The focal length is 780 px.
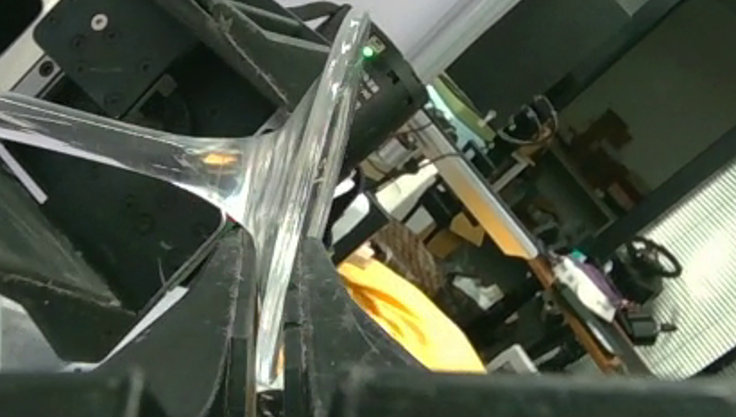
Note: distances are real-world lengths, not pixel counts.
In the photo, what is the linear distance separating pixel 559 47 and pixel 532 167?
409.4 cm

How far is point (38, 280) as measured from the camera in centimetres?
16.8

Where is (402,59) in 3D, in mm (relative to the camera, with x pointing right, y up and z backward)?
(13, 61, -314)

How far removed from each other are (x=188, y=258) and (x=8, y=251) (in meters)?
0.06

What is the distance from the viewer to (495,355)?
11.876ft

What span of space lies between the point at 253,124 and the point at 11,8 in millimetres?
105

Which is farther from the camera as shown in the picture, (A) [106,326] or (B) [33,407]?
(A) [106,326]

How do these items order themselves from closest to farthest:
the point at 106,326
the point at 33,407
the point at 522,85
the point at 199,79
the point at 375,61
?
the point at 33,407
the point at 106,326
the point at 199,79
the point at 375,61
the point at 522,85

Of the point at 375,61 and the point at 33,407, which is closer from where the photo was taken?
the point at 33,407

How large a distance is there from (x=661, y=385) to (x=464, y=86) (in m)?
0.99

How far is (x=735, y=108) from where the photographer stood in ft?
14.48

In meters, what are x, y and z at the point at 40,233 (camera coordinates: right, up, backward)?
(-0.085, -0.007, -0.194)

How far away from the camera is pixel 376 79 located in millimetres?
309

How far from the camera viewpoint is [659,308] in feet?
13.97

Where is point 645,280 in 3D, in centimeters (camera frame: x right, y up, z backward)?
(141.8, -36.0, -422.9)

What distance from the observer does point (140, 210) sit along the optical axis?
0.23 meters

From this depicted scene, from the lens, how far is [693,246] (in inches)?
172.08

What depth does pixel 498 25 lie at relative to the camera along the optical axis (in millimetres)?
974

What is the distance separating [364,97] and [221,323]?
221mm

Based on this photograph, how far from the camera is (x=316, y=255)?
0.12 meters

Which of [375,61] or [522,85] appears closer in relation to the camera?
[375,61]

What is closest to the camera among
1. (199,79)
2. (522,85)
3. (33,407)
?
(33,407)

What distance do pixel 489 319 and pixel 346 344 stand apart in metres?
3.46
